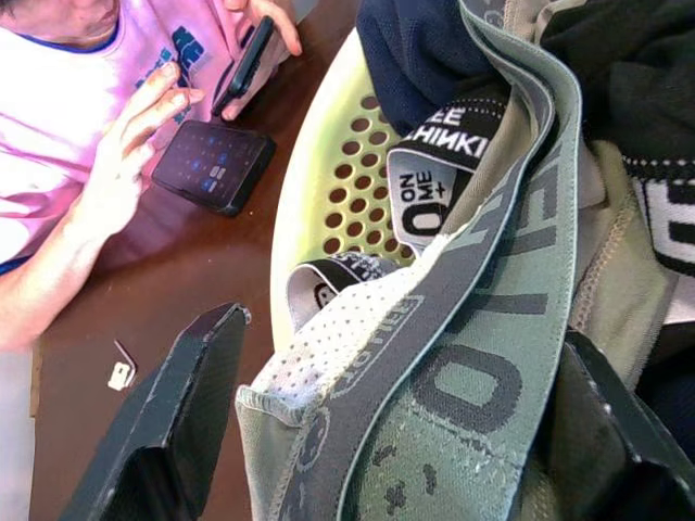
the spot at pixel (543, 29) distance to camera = 139 mm
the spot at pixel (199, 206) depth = 415 mm
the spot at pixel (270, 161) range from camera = 375 mm
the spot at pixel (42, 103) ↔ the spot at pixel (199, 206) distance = 192 mm
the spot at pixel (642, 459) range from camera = 64 mm
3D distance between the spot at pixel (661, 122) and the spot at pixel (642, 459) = 75 mm
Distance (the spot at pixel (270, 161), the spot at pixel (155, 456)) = 332 mm
